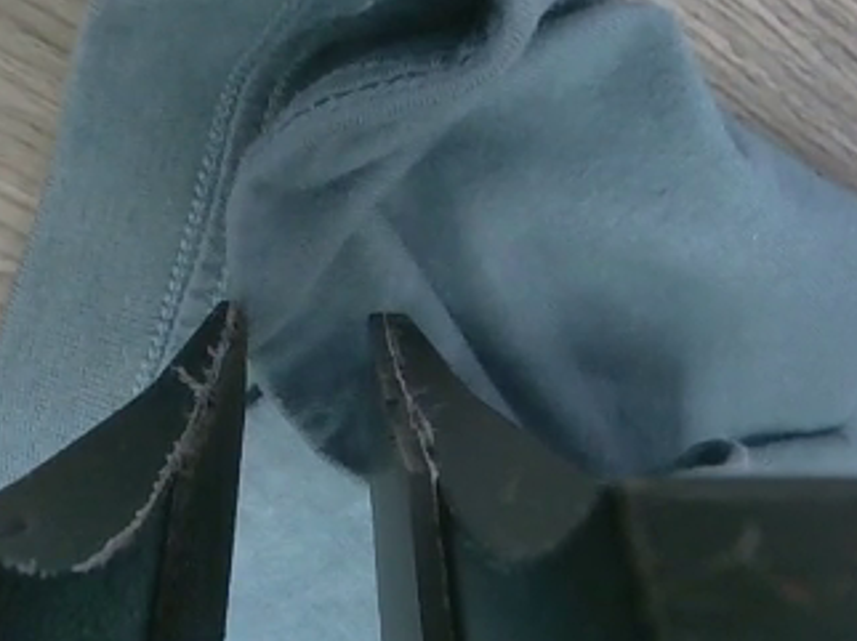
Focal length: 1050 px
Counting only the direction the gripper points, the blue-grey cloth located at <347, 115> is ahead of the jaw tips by 2 cm.
